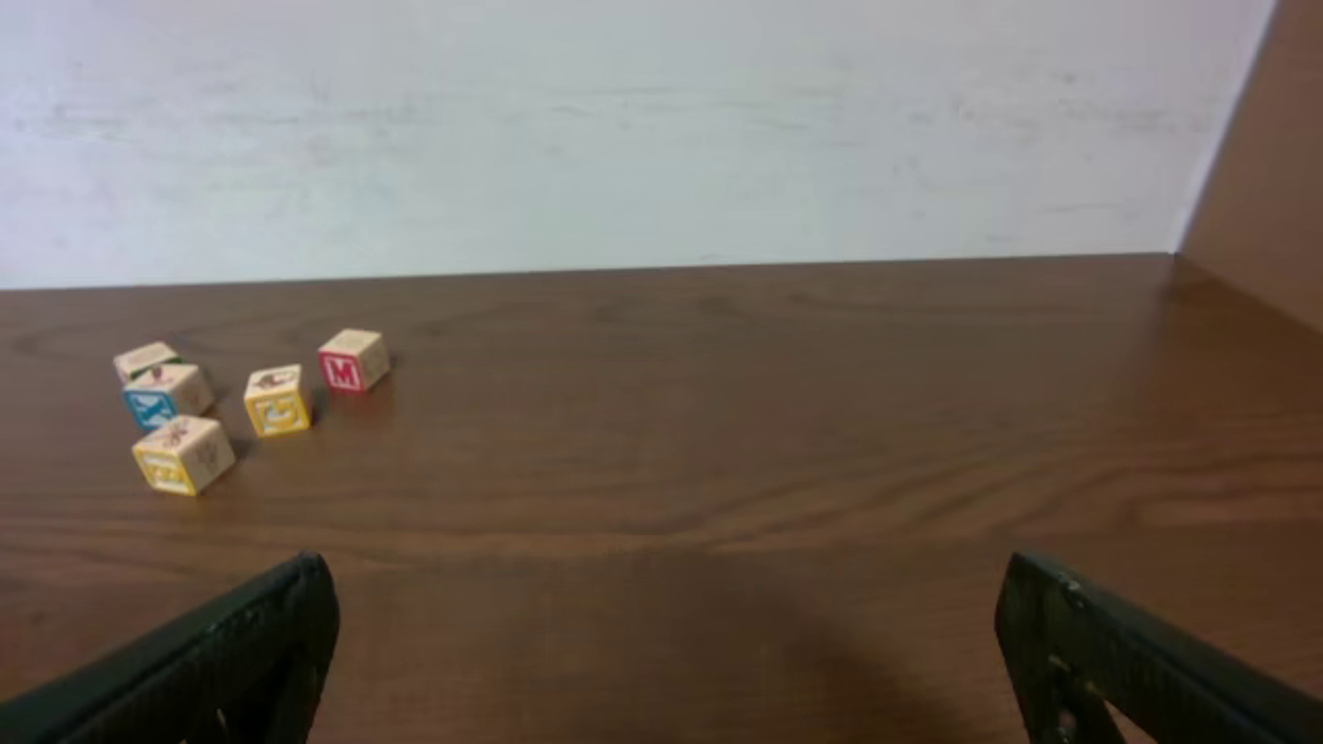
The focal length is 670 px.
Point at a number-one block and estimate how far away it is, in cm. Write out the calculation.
Pixel: (352, 354)
Opposite edges: (354, 329), (354, 391)
Size in pixels = 391 − 329 = 62 px
True size ≈ 4.2 cm
Distance from the camera = focal length × true size ÷ size in pixels = 670 × 4.2 ÷ 62 = 45.4 cm
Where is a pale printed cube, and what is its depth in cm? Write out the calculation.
Pixel: (180, 453)
Opposite edges: (165, 424), (205, 487)
Size in pixels = √((205 − 165)² + (487 − 424)²) = 75 px
True size ≈ 4.0 cm
Distance from the camera = focal length × true size ÷ size in pixels = 670 × 4.0 ÷ 75 = 35.7 cm
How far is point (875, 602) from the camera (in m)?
0.297
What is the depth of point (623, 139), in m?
0.556
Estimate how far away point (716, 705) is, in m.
0.257
